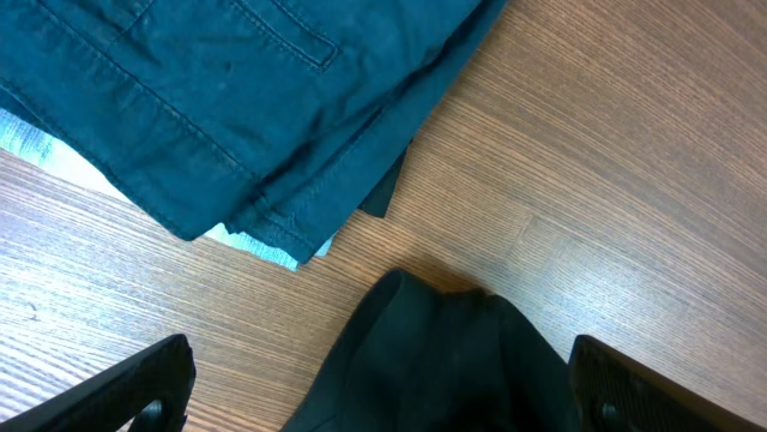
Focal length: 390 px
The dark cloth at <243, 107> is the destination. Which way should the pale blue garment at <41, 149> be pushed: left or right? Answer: Right.
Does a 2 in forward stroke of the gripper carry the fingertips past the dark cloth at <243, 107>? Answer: No.
